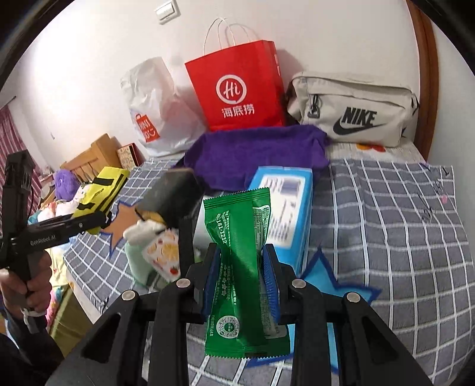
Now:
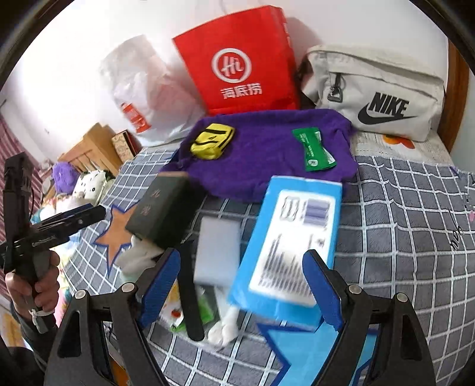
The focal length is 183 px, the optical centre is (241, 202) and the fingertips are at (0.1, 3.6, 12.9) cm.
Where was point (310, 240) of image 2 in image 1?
[285, 203]
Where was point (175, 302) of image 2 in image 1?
[175, 261]
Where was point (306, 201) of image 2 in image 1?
[282, 179]
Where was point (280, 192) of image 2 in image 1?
[264, 175]
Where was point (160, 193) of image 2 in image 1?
[168, 182]
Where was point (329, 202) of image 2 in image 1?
[300, 180]
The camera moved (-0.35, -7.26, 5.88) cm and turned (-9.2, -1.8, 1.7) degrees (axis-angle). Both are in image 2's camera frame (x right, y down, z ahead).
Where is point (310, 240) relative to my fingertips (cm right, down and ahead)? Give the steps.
Match in image 1: (285, 203)
Lens distortion: small
Corrected for the turn = (285, 203) rotated by (9.2, 1.8, -1.7) degrees = (291, 172)
Shift in y = 172 - 240 = -68 px
Pixels from centre = 172 - 202 = -30 px
Depth = (focal length * move down - pixels from centre * move ahead) / shift = (183 * (-7.26) - (-30) * 5.88) / (-68) = (-1328.58 - (-176.4)) / (-68) = -1152.18 / (-68) = 16.9 cm
Right of the camera ~ 6.9 cm
Down from the camera ~ 3.7 cm
Offset = (right, down, depth) - fingertips = (6.9, 3.7, 16.9) - (0.1, 3.6, 12.9) = (6.8, 0.1, 4.0) cm
Between the fingers? no
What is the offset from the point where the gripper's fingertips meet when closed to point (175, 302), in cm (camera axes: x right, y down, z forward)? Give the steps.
Match in image 1: (175, 261)
Lens distortion: too large to triangulate
Depth ~ 18.3 cm
Right of the camera ~ -7.7 cm
Down from the camera ~ 11.8 cm
Offset = (right, down, depth) - fingertips = (-7.7, 11.8, 18.3) - (0.1, 3.6, 12.9) = (-7.8, 8.2, 5.4) cm
Between the fingers? no
